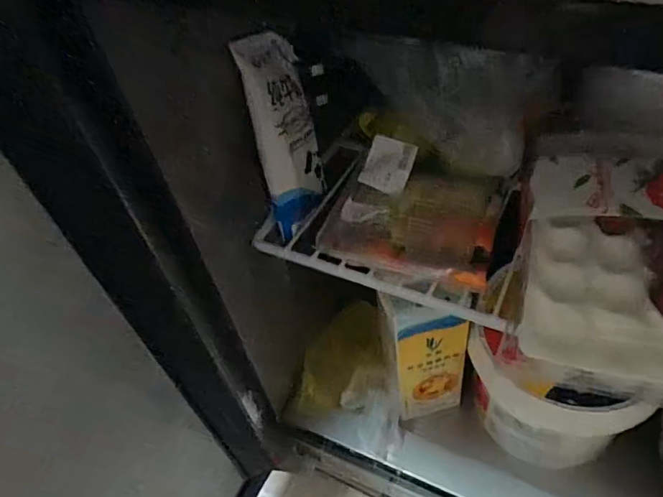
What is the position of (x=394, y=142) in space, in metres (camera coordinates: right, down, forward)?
(0.053, -0.088, 0.420)

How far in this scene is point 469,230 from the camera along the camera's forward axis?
15.51 inches

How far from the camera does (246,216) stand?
0.427 meters

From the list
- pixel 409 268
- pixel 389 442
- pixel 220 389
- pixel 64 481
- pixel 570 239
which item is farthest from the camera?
pixel 389 442

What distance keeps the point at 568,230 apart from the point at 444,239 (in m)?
0.091

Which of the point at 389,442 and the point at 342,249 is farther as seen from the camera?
the point at 389,442

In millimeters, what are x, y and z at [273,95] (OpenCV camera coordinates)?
(-43, -114, 381)

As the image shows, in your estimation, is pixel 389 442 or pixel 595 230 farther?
pixel 389 442

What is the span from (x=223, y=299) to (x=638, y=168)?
330mm

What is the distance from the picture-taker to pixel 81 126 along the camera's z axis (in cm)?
27.2

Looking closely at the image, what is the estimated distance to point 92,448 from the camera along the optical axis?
29.7 cm

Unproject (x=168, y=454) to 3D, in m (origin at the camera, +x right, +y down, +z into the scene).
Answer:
(-0.120, 0.152, 0.386)

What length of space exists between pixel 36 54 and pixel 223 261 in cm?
20.1

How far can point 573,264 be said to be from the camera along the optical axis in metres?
0.335

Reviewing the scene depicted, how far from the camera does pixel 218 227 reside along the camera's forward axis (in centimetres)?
39.6

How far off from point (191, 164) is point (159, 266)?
7.3cm

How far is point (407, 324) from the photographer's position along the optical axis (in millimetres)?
435

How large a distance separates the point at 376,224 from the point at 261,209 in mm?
108

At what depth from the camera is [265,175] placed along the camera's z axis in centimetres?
40.9

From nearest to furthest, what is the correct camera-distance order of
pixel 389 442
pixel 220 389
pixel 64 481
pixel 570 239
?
pixel 64 481 → pixel 570 239 → pixel 220 389 → pixel 389 442

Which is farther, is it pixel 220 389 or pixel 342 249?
pixel 220 389

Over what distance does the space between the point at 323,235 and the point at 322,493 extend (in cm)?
48.2

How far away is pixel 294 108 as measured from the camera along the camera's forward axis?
0.401 m
